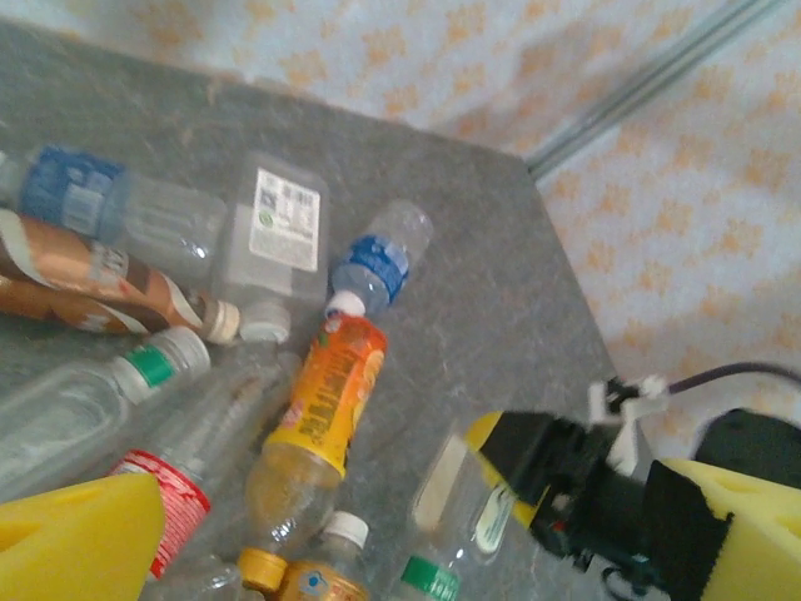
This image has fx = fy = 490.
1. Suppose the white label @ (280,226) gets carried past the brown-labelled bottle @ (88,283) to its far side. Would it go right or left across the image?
left
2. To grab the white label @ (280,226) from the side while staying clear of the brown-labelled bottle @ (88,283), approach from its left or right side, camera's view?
right
